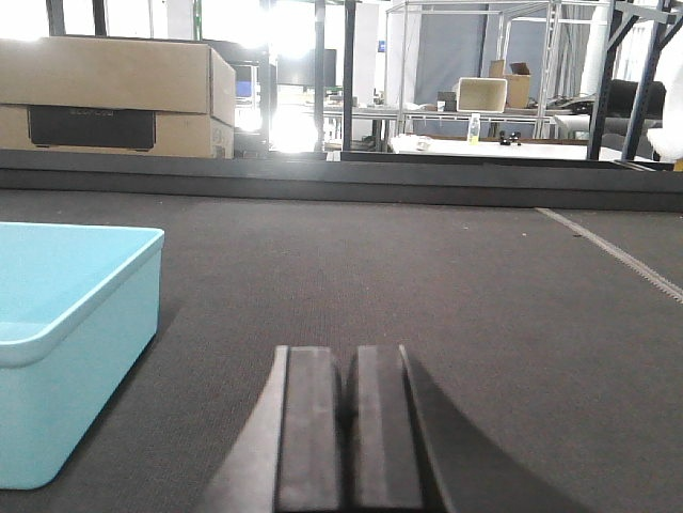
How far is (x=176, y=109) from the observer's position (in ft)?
3.390

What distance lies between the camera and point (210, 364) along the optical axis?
1.475ft

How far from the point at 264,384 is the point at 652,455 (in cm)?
28.2

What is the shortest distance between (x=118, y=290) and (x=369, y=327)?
9.57 inches

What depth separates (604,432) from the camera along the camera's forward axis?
0.383 m

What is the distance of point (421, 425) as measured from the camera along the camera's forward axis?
0.279 ft

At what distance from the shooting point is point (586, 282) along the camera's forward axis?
2.201ft

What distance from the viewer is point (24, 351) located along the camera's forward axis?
0.908ft

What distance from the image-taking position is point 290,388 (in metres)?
0.097

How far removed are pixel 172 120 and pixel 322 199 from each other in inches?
13.11

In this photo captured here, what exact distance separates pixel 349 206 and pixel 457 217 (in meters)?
0.203

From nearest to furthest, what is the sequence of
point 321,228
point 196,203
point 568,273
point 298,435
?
point 298,435
point 568,273
point 321,228
point 196,203

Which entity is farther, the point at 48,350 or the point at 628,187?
the point at 628,187

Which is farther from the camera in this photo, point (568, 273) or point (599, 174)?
point (599, 174)

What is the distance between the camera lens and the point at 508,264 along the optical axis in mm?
727

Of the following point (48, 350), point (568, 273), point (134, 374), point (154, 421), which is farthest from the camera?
point (568, 273)

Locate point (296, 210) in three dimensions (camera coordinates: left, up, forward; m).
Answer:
(0.080, 0.057, 0.968)

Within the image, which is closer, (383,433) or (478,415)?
(383,433)

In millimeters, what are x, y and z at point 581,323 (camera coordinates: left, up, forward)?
(-253, -86, 557)

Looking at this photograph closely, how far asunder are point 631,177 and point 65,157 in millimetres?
1096

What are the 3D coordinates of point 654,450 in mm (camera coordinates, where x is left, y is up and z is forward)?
(-216, -143, 364)

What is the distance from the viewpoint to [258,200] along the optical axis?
1.028 meters

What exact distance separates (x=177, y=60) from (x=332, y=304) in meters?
0.672
